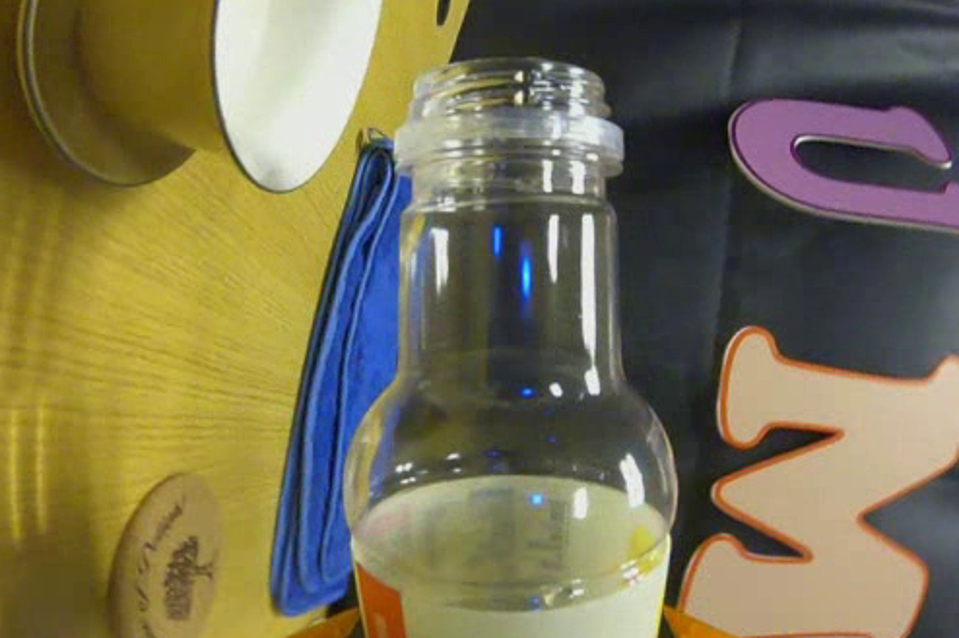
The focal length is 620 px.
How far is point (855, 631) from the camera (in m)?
0.548
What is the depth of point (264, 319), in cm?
29.2
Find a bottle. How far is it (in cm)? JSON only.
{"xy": [511, 485], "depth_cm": 9.2}
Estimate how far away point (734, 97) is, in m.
0.643
